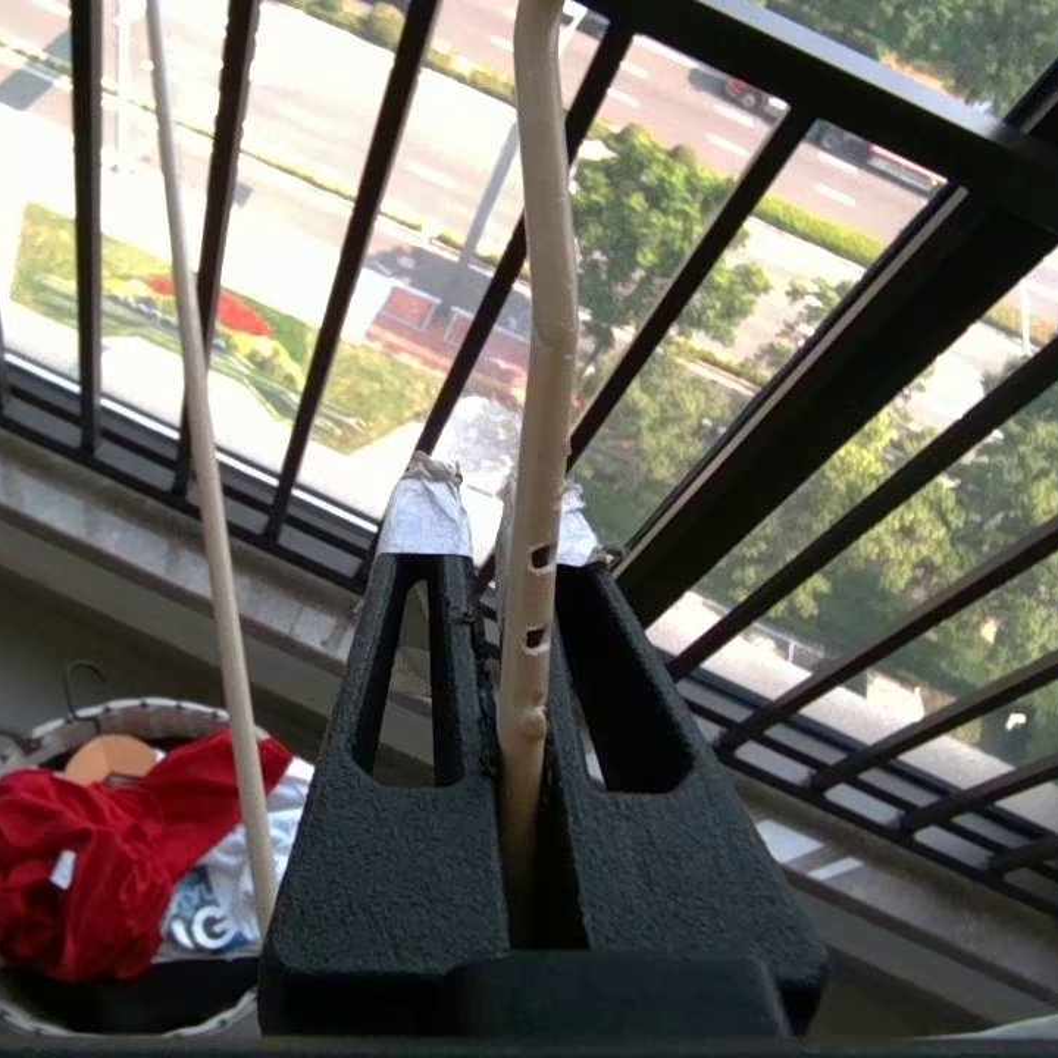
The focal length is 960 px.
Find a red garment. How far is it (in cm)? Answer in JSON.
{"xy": [80, 930], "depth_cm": 86.6}
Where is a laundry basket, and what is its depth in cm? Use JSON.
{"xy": [152, 717], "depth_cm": 105.0}
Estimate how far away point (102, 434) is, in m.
1.201
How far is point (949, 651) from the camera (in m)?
0.992
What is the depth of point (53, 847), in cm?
86.5
